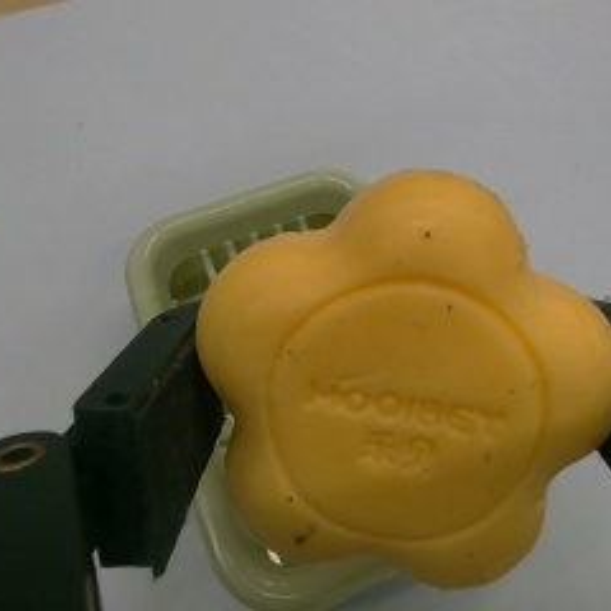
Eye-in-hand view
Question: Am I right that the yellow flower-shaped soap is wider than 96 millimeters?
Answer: No

